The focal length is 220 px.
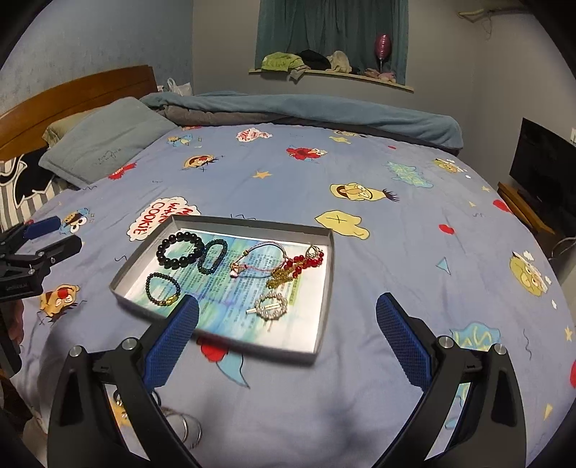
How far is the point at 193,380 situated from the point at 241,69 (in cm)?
243.0

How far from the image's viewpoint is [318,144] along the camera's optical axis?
76.7 centimetres

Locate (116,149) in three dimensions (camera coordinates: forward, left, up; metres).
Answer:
(0.666, 0.700, 0.361)

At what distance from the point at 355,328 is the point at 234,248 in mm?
218

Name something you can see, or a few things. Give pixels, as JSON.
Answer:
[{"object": "dark green bracelet", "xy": [213, 256]}, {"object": "pearl ring clip", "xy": [271, 305]}, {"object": "shallow grey tray", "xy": [326, 288]}, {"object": "pink cord bracelet", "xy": [260, 260]}, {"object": "gold bead", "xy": [172, 299]}, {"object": "large black bead bracelet", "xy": [180, 250]}]

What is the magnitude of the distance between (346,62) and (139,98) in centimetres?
197.7

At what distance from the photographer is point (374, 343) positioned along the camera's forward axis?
8.53 inches

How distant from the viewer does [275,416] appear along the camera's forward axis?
15.7cm

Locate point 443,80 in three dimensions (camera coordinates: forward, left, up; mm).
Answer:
(1336, -1561, 1541)

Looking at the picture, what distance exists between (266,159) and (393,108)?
0.77 m

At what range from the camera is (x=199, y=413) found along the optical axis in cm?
15.5

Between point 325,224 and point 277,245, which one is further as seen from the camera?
point 325,224

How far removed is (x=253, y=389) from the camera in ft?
0.59

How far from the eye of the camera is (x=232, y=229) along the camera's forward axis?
36.5cm

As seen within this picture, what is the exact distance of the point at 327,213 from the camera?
1.373 feet

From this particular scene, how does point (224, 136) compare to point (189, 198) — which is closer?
point (189, 198)

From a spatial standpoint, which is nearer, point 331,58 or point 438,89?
point 438,89

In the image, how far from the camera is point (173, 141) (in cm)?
78.9
